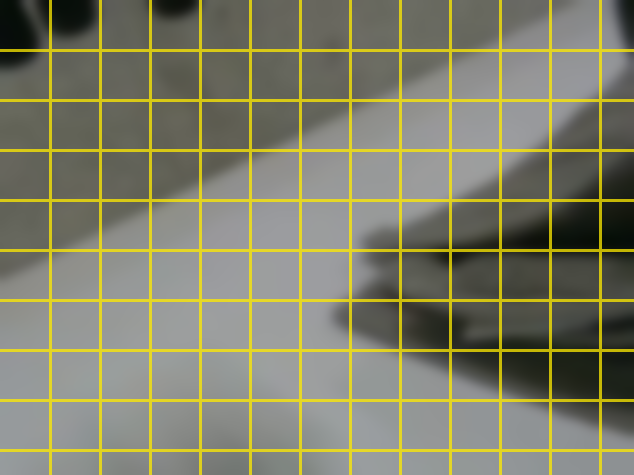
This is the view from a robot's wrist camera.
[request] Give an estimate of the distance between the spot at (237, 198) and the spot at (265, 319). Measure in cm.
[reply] About 25.0 centimetres
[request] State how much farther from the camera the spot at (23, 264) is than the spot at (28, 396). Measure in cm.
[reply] About 25.7 centimetres
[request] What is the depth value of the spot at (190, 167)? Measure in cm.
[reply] About 69.7 centimetres
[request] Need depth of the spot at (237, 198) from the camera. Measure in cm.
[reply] About 59.0 centimetres
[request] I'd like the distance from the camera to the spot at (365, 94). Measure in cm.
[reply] About 79.6 centimetres
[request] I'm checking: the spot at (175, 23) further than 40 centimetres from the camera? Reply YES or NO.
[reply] YES
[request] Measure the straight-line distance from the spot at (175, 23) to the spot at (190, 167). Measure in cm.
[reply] About 14.4 centimetres
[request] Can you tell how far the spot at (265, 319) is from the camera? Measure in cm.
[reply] About 35.5 centimetres
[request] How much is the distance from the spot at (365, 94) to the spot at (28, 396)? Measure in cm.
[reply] About 54.4 centimetres
